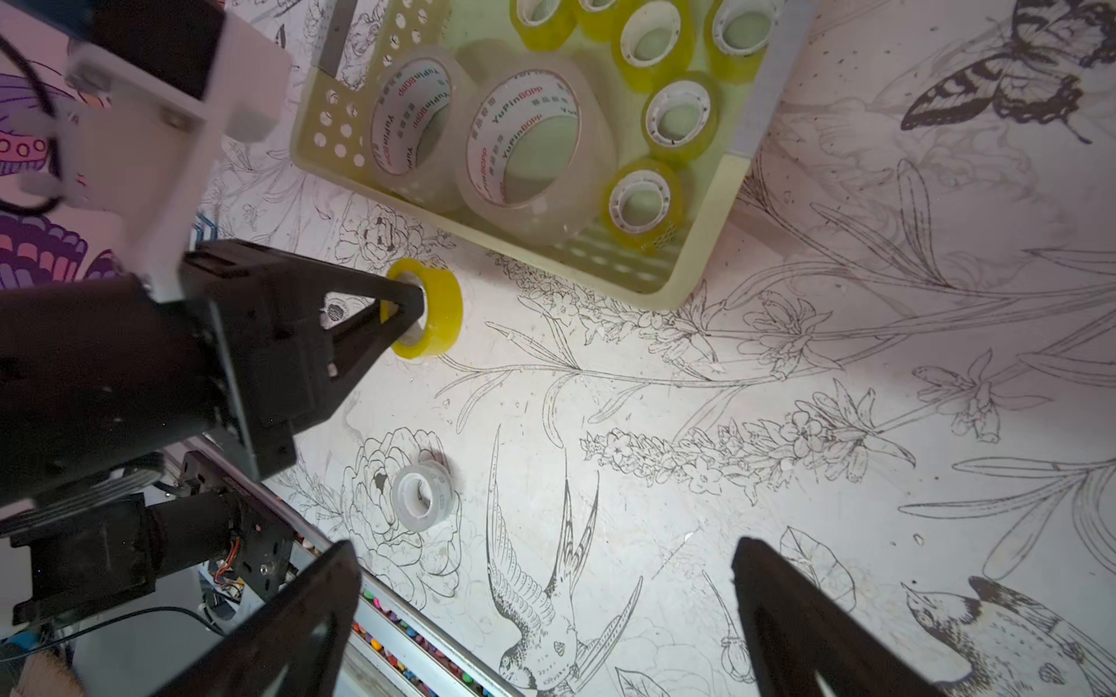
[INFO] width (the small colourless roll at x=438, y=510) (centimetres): 5.0
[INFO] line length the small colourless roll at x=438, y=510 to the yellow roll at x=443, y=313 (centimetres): 15.5
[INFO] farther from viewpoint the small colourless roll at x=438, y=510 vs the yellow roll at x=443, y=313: small colourless roll
